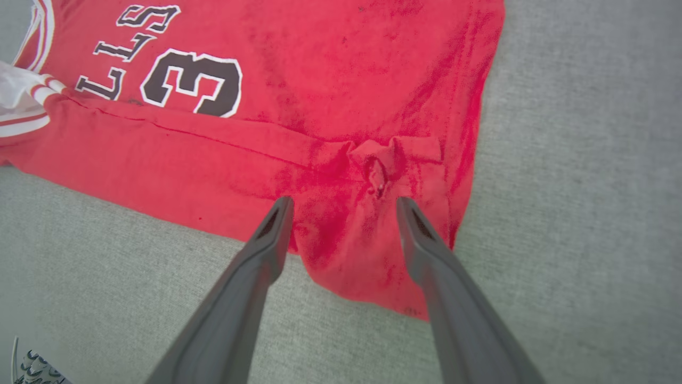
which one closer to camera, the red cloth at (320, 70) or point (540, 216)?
point (540, 216)
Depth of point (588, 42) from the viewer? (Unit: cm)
13.0
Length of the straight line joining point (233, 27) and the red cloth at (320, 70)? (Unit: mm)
73
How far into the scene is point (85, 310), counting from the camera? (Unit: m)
0.172
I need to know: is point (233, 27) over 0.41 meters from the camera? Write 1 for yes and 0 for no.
0
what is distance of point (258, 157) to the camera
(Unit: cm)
14.6
